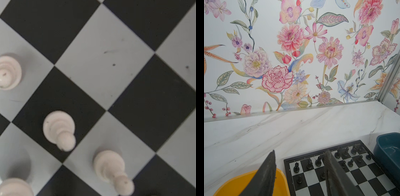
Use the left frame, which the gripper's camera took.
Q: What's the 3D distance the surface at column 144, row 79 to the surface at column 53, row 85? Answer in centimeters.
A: 4.6 centimeters
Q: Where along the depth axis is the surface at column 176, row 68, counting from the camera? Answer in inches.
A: 5.6 inches
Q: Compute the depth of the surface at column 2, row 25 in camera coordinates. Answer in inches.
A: 4.3 inches
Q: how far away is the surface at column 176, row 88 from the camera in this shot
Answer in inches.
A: 5.7 inches
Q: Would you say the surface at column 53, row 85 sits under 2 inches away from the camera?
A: no
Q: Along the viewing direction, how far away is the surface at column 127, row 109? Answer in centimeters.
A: 13.7 centimeters
